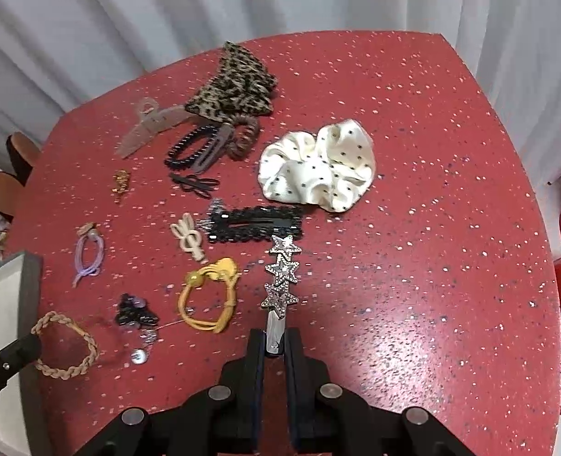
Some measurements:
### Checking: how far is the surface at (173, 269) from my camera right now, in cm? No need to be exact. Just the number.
23

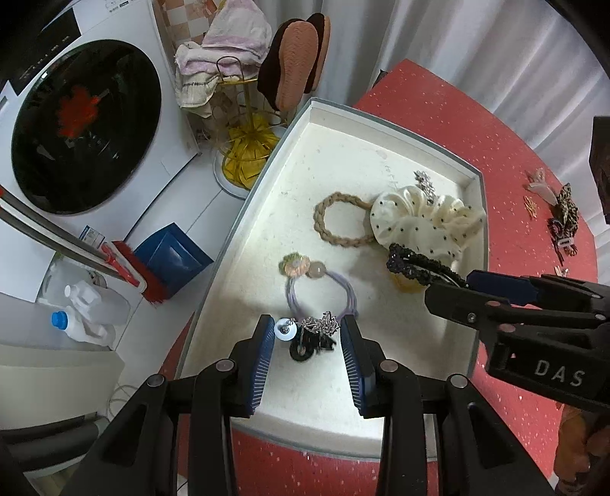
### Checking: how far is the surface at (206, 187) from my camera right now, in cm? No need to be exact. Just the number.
84

